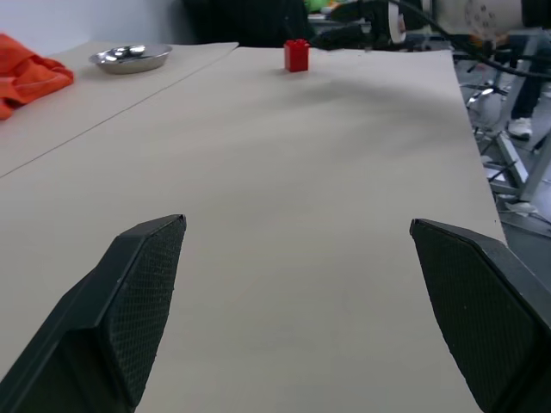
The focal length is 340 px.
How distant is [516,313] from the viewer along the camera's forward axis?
61 millimetres

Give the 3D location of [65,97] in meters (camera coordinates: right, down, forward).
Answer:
(-0.332, -0.176, 0.532)

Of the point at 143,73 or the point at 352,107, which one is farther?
the point at 143,73

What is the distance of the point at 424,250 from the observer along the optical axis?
0.096m

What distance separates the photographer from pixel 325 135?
34.7 centimetres

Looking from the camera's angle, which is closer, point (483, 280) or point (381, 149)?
point (483, 280)

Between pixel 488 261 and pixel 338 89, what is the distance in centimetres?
43.2

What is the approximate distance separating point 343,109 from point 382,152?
4.43 inches

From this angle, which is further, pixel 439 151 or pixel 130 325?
pixel 439 151

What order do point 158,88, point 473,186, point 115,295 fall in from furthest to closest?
point 158,88, point 473,186, point 115,295

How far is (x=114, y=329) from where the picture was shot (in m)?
0.059

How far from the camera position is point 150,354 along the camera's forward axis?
74 millimetres

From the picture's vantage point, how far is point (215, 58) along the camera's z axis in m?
0.665

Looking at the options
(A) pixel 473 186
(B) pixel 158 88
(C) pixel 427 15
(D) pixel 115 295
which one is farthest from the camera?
(B) pixel 158 88

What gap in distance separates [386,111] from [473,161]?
12.6cm

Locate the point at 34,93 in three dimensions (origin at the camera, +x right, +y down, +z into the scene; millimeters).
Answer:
(-353, -168, 490)

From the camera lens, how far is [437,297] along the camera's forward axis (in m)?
0.087

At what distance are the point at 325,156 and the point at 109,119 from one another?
1.008ft

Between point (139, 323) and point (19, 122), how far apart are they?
53.7cm

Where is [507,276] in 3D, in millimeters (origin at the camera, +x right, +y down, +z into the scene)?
(45, 13, 65)

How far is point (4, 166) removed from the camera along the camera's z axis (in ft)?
1.134

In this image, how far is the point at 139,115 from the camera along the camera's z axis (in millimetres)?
443

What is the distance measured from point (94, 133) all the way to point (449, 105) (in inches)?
16.49
